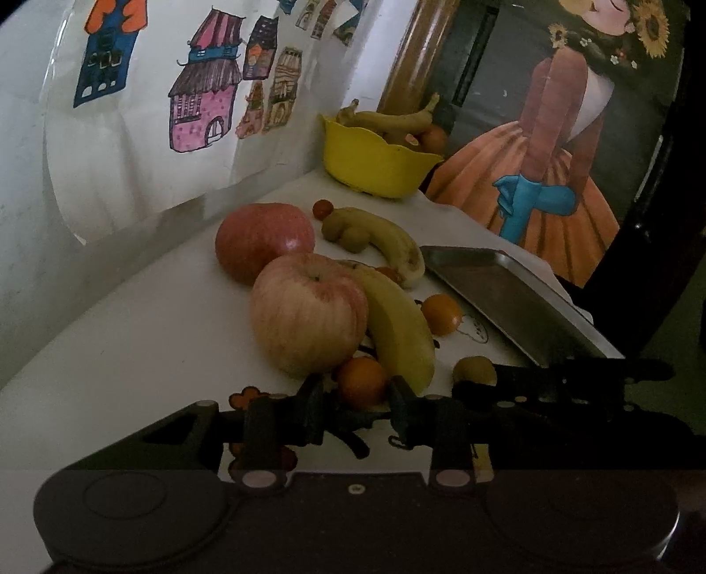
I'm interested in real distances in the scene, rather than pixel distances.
1. Compute the norm of the vector from the spot at (x=272, y=445) to the spot at (x=497, y=61).
94.0 cm
2. Identify whichever of the spot at (x=97, y=394) and the spot at (x=485, y=343) lies farther from the camera.
The spot at (x=485, y=343)
3. Compare the depth of the spot at (x=299, y=65) and the spot at (x=211, y=330); which is closer to the camera?
The spot at (x=211, y=330)
4. Estimate depth: the spot at (x=272, y=445).
7.5 cm
